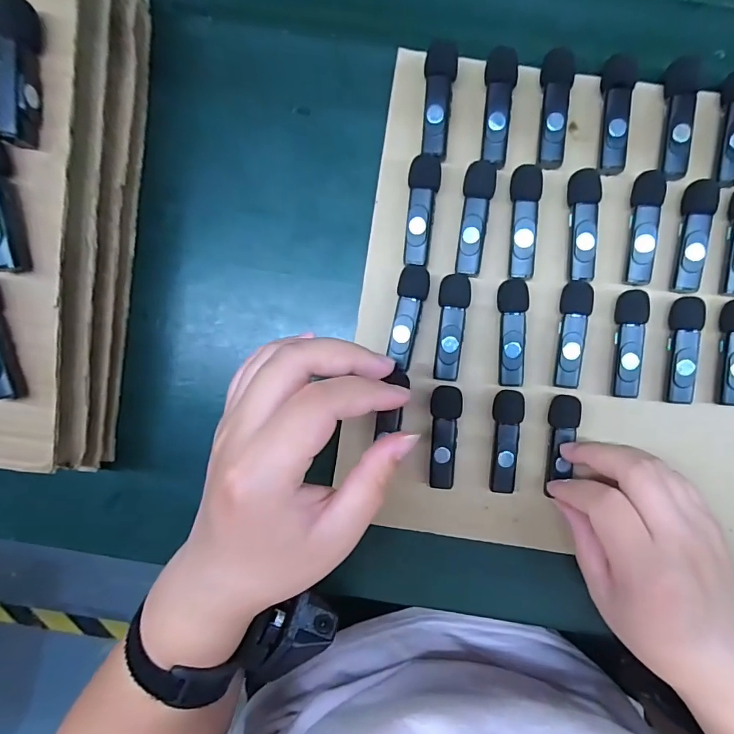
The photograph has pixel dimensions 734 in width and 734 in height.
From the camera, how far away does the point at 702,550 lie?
0.669 feet

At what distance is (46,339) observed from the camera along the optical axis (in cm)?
26.2

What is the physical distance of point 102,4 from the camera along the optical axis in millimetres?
275

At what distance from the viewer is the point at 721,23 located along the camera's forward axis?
0.276 m

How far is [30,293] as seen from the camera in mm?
265

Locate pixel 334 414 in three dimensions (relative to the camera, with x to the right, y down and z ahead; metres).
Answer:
(-0.011, 0.019, 0.180)

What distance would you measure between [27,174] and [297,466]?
215mm

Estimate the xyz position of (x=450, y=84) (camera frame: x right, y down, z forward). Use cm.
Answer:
(5.2, -16.8, 28.0)

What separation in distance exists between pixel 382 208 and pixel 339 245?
36 millimetres

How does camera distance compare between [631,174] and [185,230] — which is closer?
[631,174]

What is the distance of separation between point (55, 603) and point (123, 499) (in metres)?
1.154

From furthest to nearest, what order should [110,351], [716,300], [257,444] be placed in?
1. [110,351]
2. [716,300]
3. [257,444]

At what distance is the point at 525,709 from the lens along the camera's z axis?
9.16 inches

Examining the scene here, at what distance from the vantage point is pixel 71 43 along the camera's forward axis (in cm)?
25.9

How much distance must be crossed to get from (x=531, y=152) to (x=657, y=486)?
20.8 centimetres

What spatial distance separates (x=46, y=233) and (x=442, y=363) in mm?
222

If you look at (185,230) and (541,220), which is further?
(185,230)

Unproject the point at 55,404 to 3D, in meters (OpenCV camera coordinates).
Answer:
(-0.168, 0.022, 0.270)

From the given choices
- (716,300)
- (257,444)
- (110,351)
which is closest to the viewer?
(257,444)

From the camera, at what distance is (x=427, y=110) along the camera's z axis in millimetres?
278

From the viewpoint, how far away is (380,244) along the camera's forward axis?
0.954 ft

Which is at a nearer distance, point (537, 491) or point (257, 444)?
point (257, 444)

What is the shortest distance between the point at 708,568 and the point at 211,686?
0.852 feet
